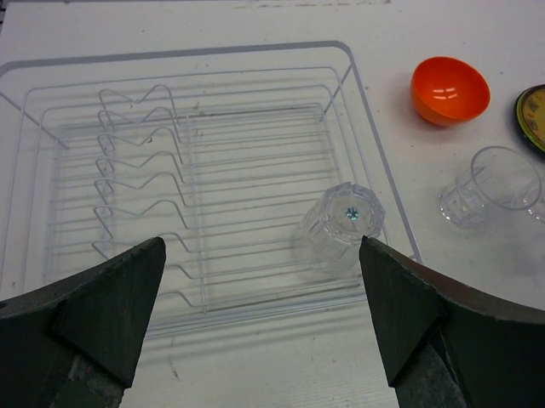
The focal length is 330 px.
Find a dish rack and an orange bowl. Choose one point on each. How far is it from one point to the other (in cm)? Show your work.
Dish rack: pixel (205, 149), depth ≈ 46.5 cm
Orange bowl: pixel (449, 89), depth ≈ 50.2 cm
Gap across the image ≈ 37.5 cm
Depth gap = 50.2 - 46.5 = 3.7 cm
Distance = √(gap across the image² + depth gap²) = √(37.5² + 3.7²) = 37.7 cm
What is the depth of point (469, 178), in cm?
38.3
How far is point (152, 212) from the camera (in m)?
0.425
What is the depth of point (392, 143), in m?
0.491
